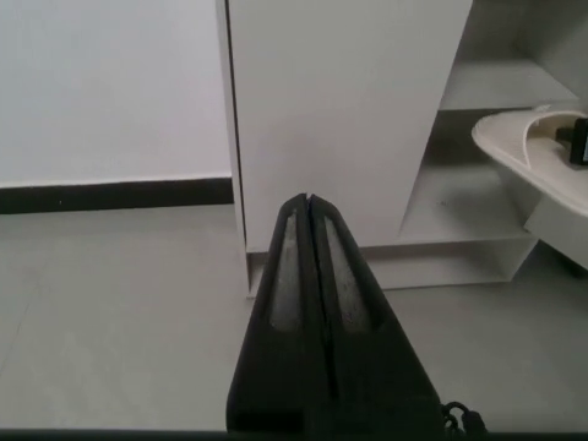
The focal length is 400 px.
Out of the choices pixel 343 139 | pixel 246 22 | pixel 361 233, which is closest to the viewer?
pixel 246 22

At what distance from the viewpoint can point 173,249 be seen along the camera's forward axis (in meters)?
0.780

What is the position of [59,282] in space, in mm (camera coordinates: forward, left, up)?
(719, 443, -116)

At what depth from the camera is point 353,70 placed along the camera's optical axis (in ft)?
1.447

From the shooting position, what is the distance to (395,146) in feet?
1.716

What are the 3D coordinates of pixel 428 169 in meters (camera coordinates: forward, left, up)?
(0.765, -0.252, 0.097)

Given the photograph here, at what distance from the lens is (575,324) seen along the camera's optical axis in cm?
75.2

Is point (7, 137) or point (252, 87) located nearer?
point (252, 87)

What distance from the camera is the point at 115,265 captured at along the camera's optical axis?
2.454ft

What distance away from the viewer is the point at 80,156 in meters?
0.749

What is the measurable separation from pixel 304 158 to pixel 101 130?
0.434 meters

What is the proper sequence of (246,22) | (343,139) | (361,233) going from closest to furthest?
(246,22), (343,139), (361,233)

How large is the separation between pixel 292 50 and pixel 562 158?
0.982 ft

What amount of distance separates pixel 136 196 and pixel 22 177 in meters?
0.221

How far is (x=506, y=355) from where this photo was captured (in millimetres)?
700

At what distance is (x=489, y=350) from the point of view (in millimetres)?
705

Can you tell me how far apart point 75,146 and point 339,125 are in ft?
1.752

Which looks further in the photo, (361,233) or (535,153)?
(361,233)

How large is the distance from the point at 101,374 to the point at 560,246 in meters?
0.752

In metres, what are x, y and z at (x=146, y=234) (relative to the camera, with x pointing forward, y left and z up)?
(0.793, 0.303, -0.028)

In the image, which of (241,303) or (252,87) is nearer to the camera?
(252,87)

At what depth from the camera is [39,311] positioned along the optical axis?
68.1 centimetres

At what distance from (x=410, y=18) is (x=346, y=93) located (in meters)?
0.098
